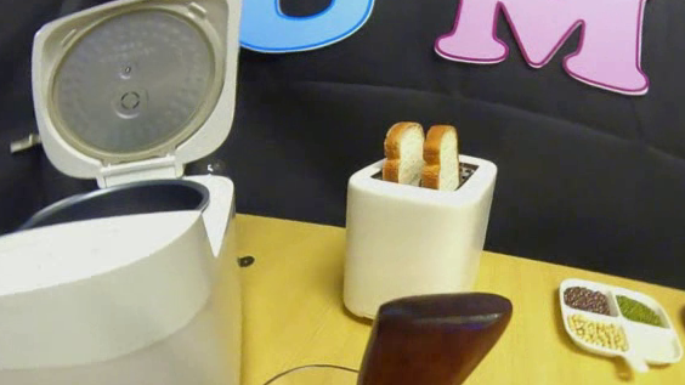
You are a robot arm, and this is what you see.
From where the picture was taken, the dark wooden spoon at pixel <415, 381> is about 7.3 centimetres away.
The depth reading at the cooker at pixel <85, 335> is 14.0 centimetres.
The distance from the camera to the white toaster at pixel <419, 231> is 33.3 centimetres.
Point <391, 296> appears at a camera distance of 36.1 centimetres.
